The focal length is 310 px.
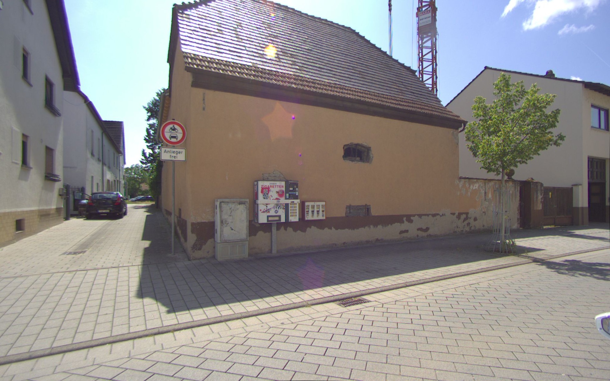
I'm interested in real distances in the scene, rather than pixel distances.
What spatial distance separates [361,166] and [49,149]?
13.3 meters

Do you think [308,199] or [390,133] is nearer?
[308,199]

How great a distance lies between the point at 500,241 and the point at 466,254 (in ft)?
5.38

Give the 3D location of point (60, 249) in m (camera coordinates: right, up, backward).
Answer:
(-6.24, -1.38, -7.90)

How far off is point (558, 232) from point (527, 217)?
2.75m

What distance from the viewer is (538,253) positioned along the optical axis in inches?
313

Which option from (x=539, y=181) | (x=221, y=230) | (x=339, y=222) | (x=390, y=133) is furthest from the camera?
(x=539, y=181)

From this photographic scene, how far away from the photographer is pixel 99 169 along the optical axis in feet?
85.0

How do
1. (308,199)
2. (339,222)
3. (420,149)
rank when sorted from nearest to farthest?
(308,199), (339,222), (420,149)

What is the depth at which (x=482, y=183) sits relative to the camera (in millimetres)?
12907

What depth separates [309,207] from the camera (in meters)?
8.71

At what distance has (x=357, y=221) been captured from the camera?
971cm

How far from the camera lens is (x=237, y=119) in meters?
7.87

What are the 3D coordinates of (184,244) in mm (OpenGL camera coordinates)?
(-3217, -1310, -8170)

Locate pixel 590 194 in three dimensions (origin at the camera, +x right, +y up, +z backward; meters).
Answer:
(17.61, -0.10, -19.44)

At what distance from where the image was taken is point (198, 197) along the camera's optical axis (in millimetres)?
7578

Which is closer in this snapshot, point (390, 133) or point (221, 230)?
point (221, 230)

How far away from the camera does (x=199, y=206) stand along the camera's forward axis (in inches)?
297

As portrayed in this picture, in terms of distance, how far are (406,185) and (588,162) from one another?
14.8 metres

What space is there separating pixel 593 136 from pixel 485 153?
14.6 metres

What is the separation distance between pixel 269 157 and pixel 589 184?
21.6 m

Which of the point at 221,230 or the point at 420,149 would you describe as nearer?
the point at 221,230

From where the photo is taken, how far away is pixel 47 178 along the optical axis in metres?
12.9
